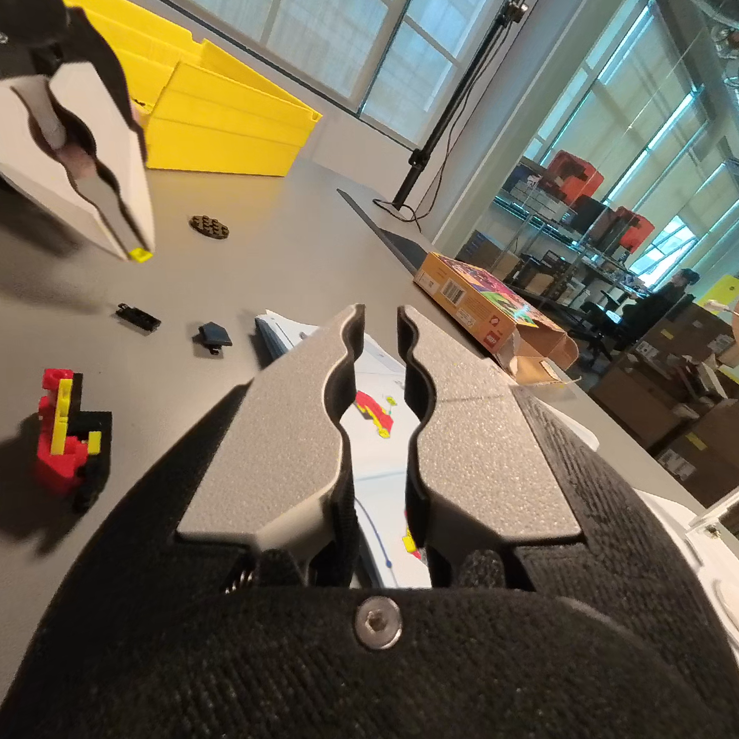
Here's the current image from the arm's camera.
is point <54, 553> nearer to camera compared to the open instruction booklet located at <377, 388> yes
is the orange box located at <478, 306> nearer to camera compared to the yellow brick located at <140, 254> no
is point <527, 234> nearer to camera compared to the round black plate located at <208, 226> no
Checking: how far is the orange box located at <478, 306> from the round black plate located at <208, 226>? 0.290 m
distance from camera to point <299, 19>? 2.379 m
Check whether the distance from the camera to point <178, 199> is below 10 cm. no
